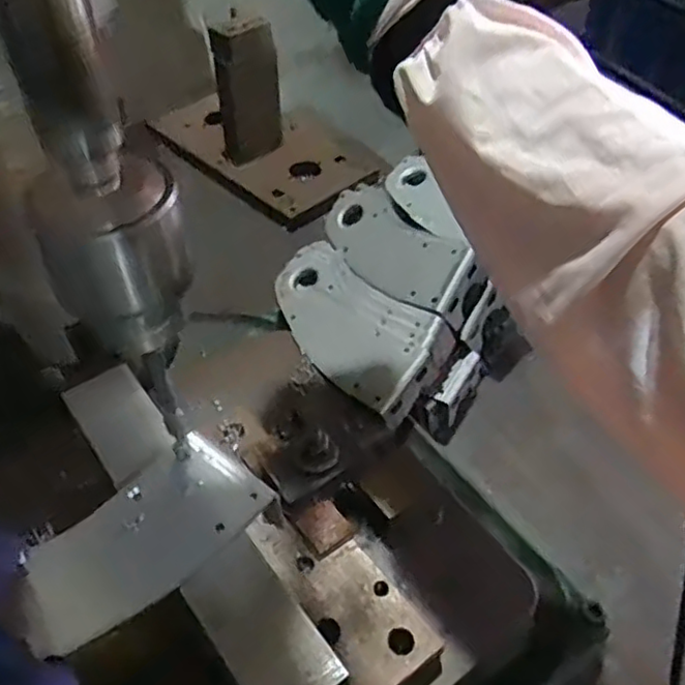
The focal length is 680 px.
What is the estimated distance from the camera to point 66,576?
0.308 metres

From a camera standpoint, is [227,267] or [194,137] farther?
[194,137]

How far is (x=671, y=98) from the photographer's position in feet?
3.454

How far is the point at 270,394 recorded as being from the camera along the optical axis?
53.2 cm

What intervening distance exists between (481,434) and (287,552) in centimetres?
22.9

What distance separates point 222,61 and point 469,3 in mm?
553

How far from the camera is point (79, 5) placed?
18.7cm

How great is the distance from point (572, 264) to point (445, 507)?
10.07 inches

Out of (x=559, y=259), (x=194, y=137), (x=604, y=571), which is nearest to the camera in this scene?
(x=559, y=259)

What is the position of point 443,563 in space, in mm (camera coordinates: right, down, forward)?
(67, 146, 450)

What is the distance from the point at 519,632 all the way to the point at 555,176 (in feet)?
1.023

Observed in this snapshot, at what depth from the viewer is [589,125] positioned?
0.799 feet

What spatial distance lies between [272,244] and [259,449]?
35.6 cm

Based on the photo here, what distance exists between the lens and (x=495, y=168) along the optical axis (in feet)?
0.832

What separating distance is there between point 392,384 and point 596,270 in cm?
28.0

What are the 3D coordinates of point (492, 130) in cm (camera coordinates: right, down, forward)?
(5.6, -8.0, 25.7)

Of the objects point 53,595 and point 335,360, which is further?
point 335,360

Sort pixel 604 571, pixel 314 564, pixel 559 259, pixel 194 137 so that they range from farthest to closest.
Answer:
pixel 194 137 > pixel 604 571 > pixel 314 564 > pixel 559 259

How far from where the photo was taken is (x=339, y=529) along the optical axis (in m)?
0.424

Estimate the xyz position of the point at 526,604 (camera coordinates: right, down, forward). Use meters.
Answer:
(0.118, 0.168, 0.435)

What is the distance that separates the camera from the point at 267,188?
813 mm

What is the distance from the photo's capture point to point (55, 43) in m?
0.189

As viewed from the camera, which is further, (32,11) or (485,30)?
(485,30)
